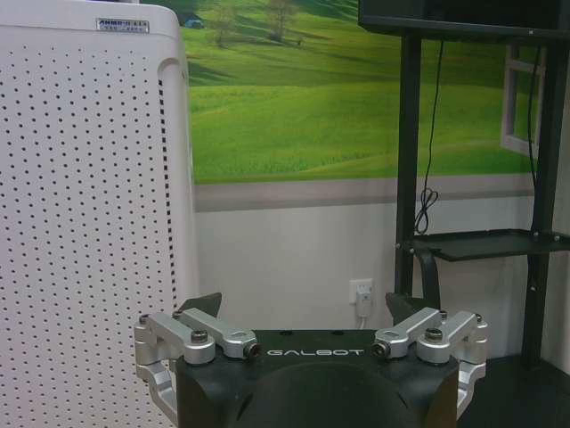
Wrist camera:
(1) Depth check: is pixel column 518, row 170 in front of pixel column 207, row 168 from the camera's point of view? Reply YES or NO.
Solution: NO
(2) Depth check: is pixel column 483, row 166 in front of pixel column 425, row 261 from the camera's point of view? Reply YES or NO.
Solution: NO
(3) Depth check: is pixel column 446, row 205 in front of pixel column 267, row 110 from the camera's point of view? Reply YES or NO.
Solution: NO
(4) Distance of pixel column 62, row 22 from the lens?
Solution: 47.3 cm, roughly.
